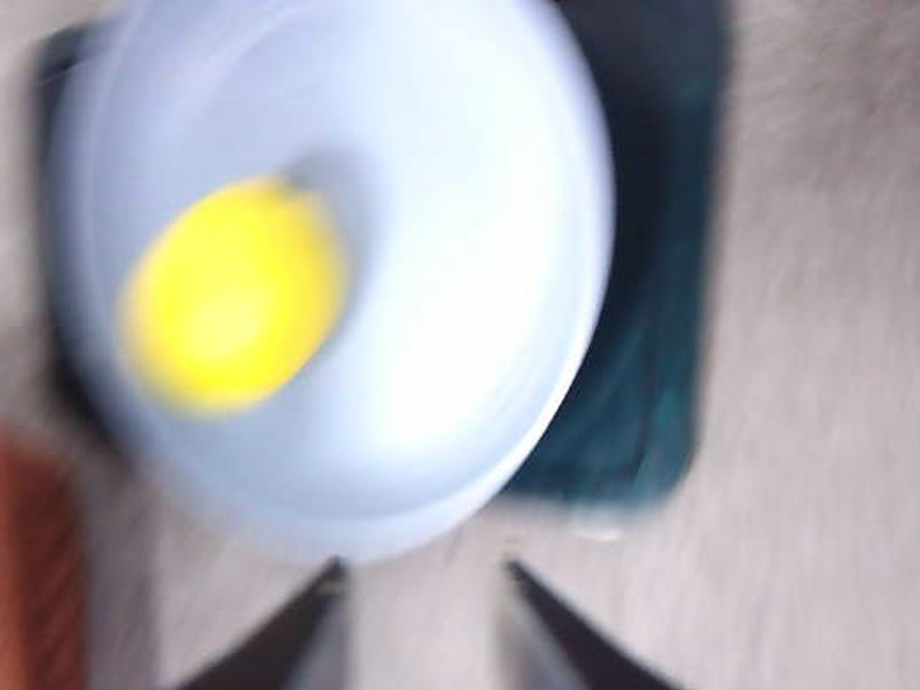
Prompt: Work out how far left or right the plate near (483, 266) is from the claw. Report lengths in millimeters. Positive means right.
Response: 17

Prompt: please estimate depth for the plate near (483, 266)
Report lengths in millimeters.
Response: 240

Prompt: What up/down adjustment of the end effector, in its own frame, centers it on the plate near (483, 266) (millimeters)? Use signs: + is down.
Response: -29

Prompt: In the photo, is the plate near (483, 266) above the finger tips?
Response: yes

